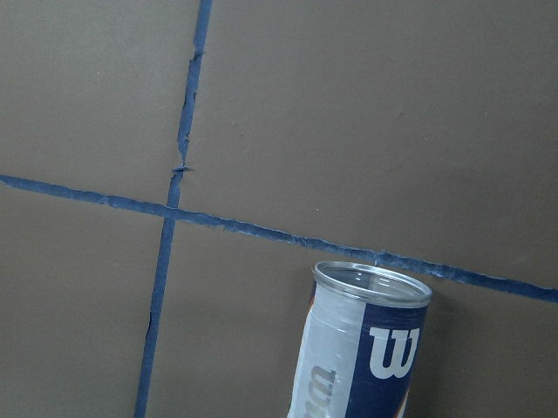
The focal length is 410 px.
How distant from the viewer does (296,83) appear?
311 millimetres

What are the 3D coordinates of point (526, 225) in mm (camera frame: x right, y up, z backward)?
(172, -10, -283)

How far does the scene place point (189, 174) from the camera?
0.33 m

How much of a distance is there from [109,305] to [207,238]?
0.11 m

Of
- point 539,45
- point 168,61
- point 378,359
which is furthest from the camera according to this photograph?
point 168,61

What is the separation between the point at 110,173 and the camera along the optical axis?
1.133ft

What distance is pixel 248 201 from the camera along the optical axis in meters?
0.32

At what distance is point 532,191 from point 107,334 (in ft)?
1.17

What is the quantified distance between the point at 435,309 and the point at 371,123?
0.14m

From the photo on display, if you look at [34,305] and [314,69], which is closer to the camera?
[314,69]

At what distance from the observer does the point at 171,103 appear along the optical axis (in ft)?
1.09

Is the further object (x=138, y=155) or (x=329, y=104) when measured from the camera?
(x=138, y=155)

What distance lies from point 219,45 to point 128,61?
0.08m

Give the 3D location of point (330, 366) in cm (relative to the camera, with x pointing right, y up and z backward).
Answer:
(3.1, -9.4, -24.5)

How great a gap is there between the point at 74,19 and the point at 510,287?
407mm

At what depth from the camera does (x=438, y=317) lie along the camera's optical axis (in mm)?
297

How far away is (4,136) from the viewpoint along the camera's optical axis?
364 millimetres

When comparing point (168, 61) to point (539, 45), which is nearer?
point (539, 45)

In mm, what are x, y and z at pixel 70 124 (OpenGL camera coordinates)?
(-181, 75, -351)

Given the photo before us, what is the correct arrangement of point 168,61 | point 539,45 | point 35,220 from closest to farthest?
1. point 539,45
2. point 168,61
3. point 35,220

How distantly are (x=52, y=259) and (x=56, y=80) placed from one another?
15.8 centimetres

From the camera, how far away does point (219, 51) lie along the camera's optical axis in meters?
0.32

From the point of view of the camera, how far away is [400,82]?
0.969 feet
